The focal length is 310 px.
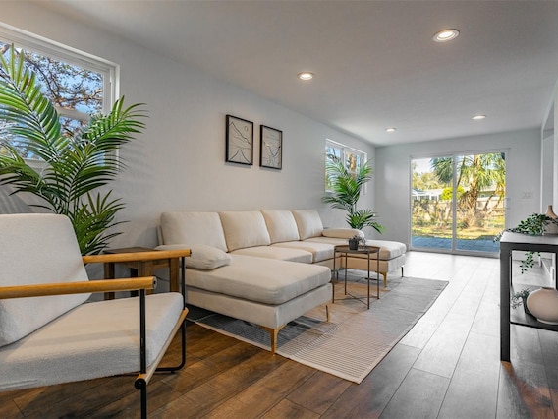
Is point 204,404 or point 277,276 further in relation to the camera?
point 277,276

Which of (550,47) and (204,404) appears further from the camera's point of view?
(550,47)

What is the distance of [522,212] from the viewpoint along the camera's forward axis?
5.61 m

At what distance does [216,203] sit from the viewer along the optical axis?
3.51m

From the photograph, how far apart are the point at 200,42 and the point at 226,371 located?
255cm

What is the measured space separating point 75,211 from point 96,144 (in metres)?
0.49

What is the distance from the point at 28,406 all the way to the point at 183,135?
2378mm

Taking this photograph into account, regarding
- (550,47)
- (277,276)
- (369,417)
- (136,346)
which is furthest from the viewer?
(550,47)

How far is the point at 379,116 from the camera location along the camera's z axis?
4829 millimetres

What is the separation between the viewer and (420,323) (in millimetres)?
2495

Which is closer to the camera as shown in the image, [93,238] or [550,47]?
[93,238]

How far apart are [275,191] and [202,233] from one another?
1637 mm

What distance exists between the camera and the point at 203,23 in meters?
2.37

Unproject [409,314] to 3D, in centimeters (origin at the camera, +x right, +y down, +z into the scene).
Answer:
(113, 90, 267)

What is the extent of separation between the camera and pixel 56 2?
2.16 meters

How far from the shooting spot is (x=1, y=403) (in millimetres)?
1458

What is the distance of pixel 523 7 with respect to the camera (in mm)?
2123

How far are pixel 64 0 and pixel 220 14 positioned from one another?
105 centimetres

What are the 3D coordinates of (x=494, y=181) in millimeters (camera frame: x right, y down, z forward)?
(4114, -536, 5879)

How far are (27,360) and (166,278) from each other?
1590 mm

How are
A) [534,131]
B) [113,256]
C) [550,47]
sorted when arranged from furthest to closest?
1. [534,131]
2. [550,47]
3. [113,256]

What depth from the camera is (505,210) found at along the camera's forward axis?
5.75m

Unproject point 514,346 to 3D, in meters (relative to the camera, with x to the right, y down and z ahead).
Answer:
(1.59, 0.93, 2.08)
